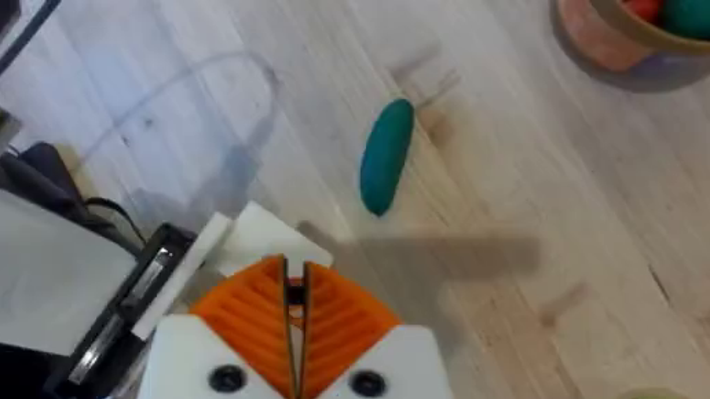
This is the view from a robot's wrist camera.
Operator: check: width of the teal-green vegetable < 1 cm? Answer yes or no.
Robot: No.
Operator: Actual length of the teal-green vegetable, please. Measure in cm.
Robot: About 8.9 cm.
Operator: Estimate, in the real 3D scene, the distance from the teal-green vegetable at (385,154) to the bucket at (635,35). Measure in cm.
Robot: About 17.0 cm.
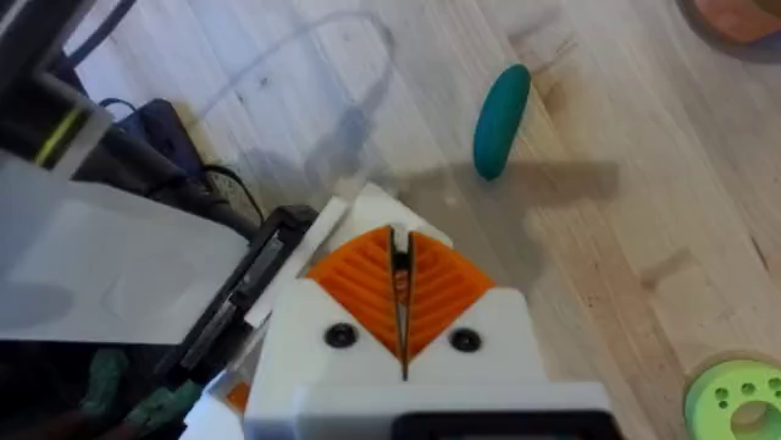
Operator: check: width of the teal vegetable < 5 cm? Answer yes or no.
Robot: Yes.
Operator: Actual length of the teal vegetable, please. Measure in cm.
Robot: About 8.9 cm.
